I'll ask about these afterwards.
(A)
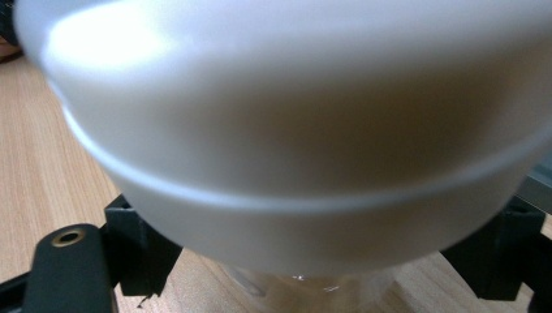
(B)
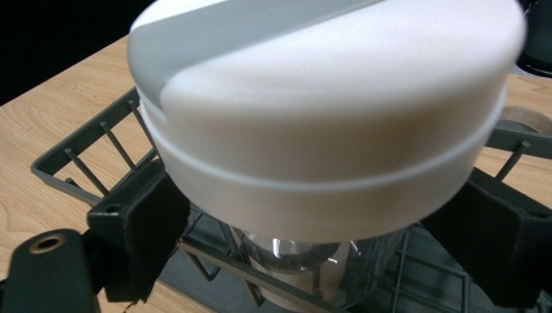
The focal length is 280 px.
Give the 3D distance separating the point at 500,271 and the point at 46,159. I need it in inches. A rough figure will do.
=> Measured in 3D, the distance from the point at 500,271 to the point at 46,159 is 7 inches.
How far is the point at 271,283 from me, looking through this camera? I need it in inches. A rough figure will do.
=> From the viewpoint of this photo, the point at 271,283 is 3 inches away.
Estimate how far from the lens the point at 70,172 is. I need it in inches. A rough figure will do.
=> The estimated depth of the point at 70,172 from the camera is 10 inches.
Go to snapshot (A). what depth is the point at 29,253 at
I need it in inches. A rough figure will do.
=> The distance from the camera to the point at 29,253 is 6 inches.
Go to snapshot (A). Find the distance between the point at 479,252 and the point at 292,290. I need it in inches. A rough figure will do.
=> The direct distance between the point at 479,252 and the point at 292,290 works out to 2 inches.
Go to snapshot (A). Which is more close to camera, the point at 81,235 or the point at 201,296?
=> In the comparison between the point at 81,235 and the point at 201,296, the closer to the camera is the point at 81,235.
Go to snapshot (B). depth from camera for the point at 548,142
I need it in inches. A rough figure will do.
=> The distance from the camera to the point at 548,142 is 4 inches.
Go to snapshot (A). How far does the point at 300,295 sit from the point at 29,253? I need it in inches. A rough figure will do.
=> Between the point at 29,253 and the point at 300,295, the distance is 6 inches.
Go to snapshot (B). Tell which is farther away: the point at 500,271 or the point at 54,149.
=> Comparing the point at 54,149 and the point at 500,271, the more distant object is the point at 54,149.
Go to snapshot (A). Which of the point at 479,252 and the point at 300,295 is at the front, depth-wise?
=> Of the two, the point at 479,252 and the point at 300,295, the one nearest the camera is the point at 479,252.
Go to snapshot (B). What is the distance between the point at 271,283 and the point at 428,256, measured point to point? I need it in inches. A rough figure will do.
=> The point at 271,283 and the point at 428,256 are 6 inches apart.
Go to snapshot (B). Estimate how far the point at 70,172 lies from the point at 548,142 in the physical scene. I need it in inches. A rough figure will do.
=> A string stretched from the point at 548,142 to the point at 70,172 would measure 13 inches.
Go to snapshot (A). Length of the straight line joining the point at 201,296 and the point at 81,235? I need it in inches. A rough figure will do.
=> The distance of the point at 201,296 from the point at 81,235 is about 3 inches.
